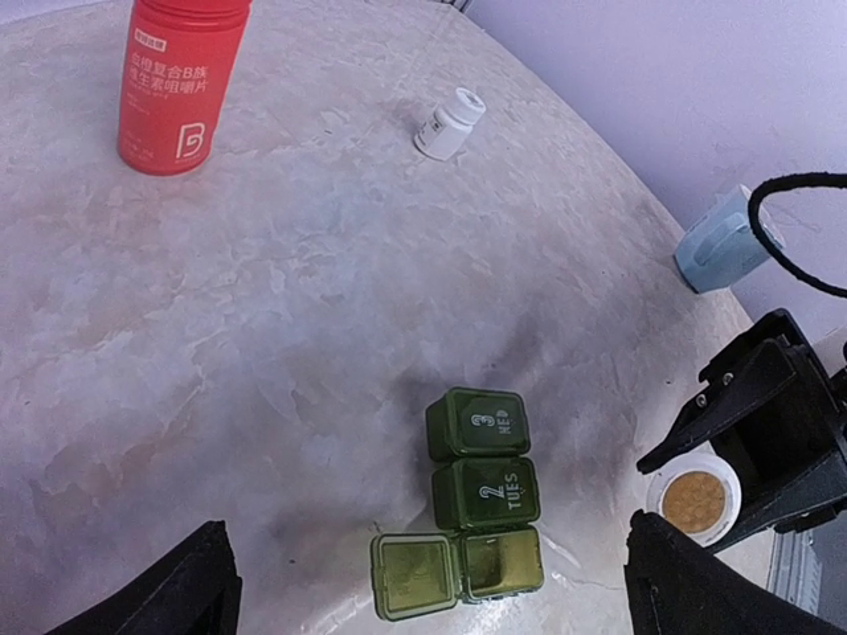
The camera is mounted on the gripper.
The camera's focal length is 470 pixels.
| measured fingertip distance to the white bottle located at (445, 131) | 27.2 cm |
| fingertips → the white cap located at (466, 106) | 27.2 cm |
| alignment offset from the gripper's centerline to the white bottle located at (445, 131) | right by 1.4 cm, then up by 6.9 cm |
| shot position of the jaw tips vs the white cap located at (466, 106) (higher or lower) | lower |
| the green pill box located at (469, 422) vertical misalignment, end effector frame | down by 3.1 cm |
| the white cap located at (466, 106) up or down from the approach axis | up |
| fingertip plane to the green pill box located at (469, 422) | 8.4 cm |
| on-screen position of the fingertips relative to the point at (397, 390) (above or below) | below |
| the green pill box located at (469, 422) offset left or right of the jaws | right by 1.7 cm |
